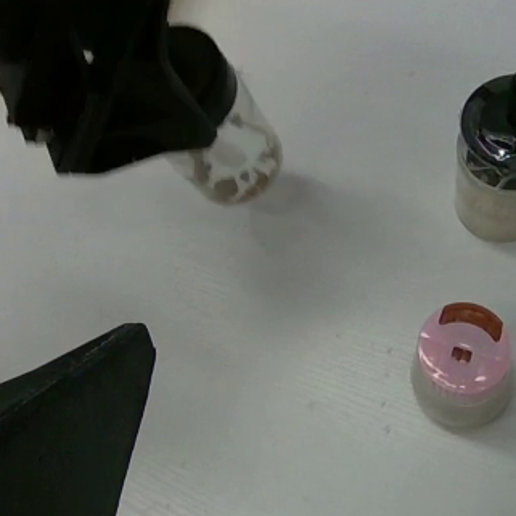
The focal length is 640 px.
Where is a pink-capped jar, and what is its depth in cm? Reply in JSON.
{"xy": [462, 380], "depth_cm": 30.7}
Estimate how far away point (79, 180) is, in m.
0.51
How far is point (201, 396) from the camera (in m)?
0.43
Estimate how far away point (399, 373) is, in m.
0.42
